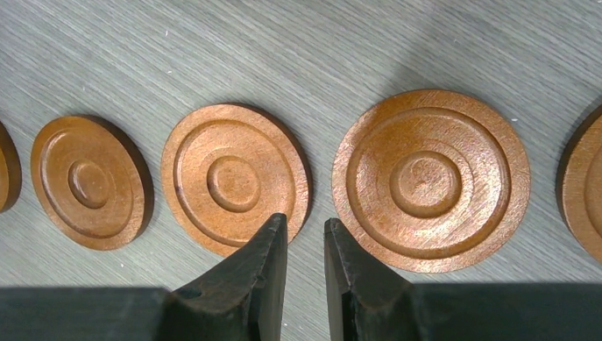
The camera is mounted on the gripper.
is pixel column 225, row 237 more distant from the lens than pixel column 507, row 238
yes
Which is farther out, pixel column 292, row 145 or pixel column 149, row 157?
pixel column 149, row 157
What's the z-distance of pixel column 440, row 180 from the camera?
approx. 0.216 m
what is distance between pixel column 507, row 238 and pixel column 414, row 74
approx. 0.106 m
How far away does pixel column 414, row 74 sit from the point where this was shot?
approx. 0.211 m
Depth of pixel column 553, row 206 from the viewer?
approx. 0.207 m
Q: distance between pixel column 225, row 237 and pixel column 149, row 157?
approx. 0.083 m
